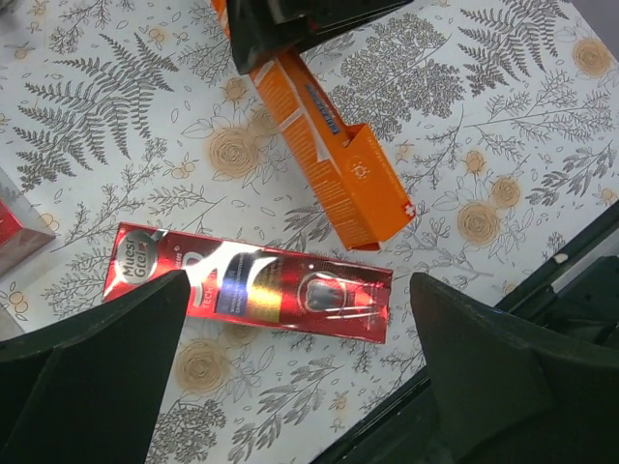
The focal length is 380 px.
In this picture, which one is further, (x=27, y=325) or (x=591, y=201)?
(x=591, y=201)

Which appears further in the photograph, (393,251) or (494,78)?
(494,78)

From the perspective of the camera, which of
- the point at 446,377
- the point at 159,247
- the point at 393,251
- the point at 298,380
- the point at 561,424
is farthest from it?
the point at 393,251

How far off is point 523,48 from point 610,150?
129 mm

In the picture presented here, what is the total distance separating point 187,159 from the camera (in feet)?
1.01

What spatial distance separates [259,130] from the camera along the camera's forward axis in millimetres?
320

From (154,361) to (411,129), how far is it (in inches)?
11.61

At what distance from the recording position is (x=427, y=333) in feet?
0.43

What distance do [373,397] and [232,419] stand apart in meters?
0.11

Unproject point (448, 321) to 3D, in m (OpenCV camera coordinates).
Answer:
(0.044, 0.026, 0.112)

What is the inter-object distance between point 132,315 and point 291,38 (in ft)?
0.41

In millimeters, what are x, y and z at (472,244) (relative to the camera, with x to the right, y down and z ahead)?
(149, 7, 329)

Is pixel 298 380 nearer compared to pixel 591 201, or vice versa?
pixel 298 380

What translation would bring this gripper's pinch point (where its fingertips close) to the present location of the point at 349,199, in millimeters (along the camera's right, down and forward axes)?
(28, -38, 62)

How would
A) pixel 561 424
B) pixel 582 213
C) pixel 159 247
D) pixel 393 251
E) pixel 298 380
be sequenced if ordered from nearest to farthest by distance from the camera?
pixel 561 424, pixel 159 247, pixel 298 380, pixel 393 251, pixel 582 213

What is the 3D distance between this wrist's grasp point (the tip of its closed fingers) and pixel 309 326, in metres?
0.12

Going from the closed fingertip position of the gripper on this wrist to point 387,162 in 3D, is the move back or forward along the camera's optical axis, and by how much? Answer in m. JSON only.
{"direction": "forward", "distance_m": 0.071}

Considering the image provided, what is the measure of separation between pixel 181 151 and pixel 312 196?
4.48 inches

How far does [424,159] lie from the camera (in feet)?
1.10

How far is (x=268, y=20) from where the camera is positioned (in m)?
0.15

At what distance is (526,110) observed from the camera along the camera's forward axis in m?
0.35

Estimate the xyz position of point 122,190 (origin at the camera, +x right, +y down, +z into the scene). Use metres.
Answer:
(-0.142, -0.035, 0.299)

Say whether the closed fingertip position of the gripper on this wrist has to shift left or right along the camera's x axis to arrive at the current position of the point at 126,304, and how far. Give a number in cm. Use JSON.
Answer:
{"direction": "left", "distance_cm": 4.8}

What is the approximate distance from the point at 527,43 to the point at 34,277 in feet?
1.58

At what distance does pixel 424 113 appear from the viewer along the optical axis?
1.118 feet

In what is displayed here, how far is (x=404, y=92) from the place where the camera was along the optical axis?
0.34 metres

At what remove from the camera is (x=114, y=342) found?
0.307 feet
